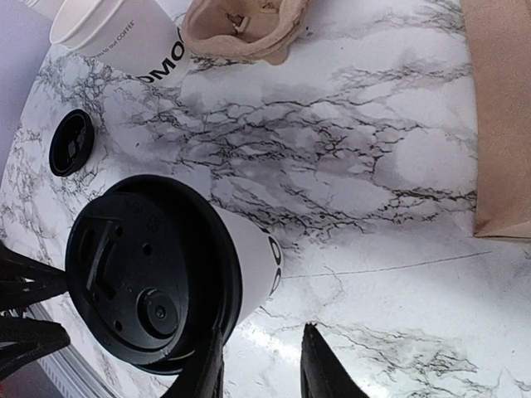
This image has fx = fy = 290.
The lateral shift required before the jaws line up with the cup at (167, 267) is 3.3 centimeters to the left.
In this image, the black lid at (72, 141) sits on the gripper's left.
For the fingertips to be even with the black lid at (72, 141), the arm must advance 26.1 centimeters.
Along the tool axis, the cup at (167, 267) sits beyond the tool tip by 1.2 centimeters.
